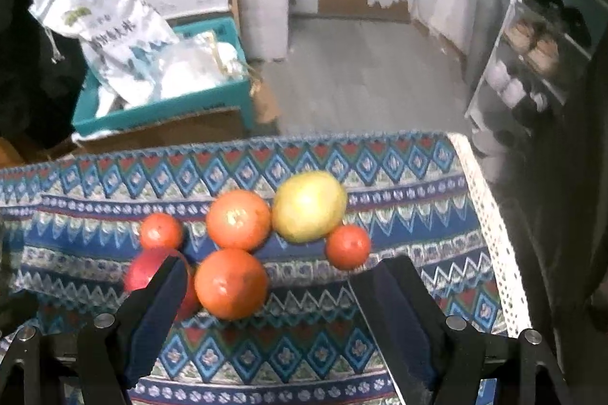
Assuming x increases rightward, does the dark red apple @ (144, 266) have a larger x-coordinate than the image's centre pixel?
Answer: No.
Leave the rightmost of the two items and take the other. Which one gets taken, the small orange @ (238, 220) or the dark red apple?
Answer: The dark red apple.
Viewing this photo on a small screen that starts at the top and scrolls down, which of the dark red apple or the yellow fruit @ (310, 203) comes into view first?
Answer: The yellow fruit.
